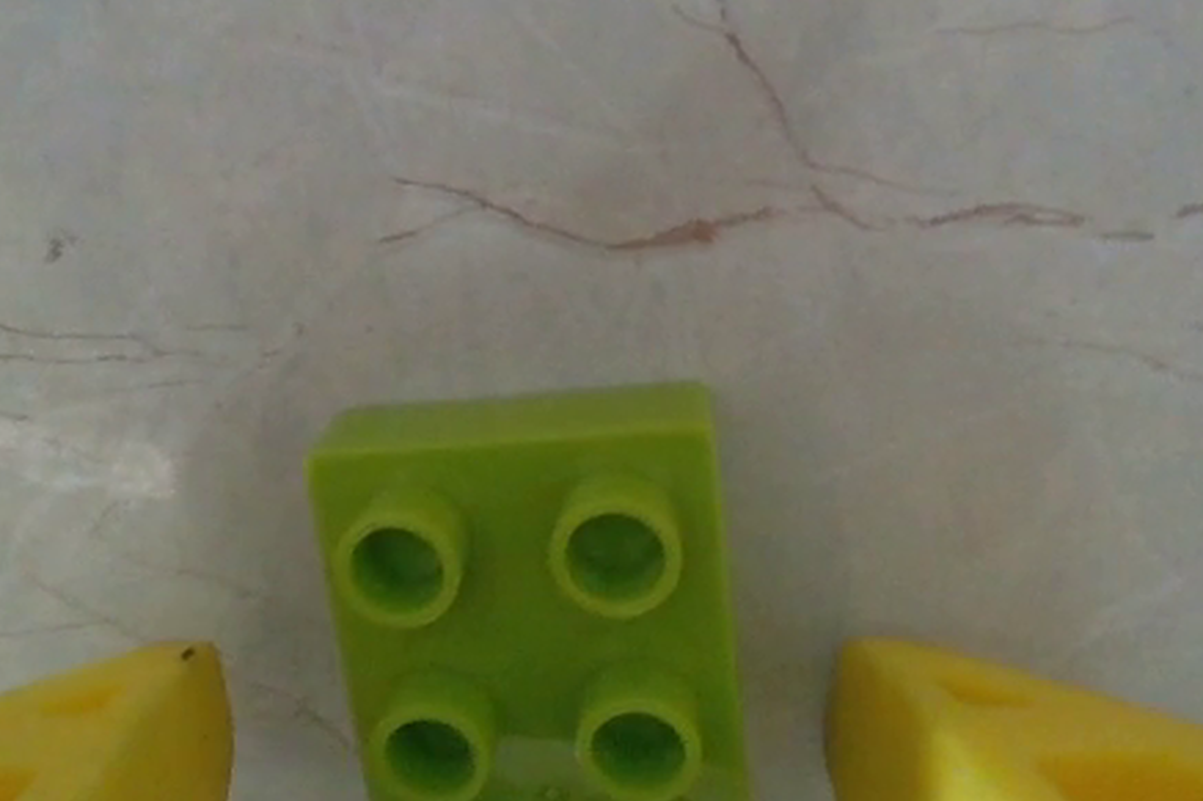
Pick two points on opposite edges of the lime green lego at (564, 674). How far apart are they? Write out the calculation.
Actual span ≈ 3.0 cm
Endpoints: (351, 695), (732, 659)
Span in the image = √((732 − 351)² + (695 − 659)²) = 383 px
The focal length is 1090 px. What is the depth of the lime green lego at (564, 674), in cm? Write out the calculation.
Depth = focal length × actual span ÷ span in the image = 1090 × 3.0 ÷ 383 = 8.5 cm
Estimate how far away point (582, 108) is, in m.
0.083
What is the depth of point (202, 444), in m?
0.095
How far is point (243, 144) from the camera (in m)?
0.087
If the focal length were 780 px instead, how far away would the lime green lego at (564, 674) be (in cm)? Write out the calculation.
Depth = focal length × actual span ÷ span in the image = 780 × 3.0 ÷ 383 = 6.1 cm
